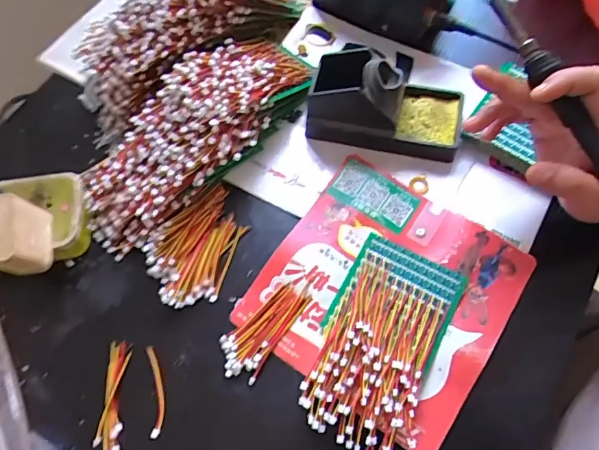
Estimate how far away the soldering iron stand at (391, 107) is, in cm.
45.1
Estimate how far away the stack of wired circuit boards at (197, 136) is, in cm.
45.3
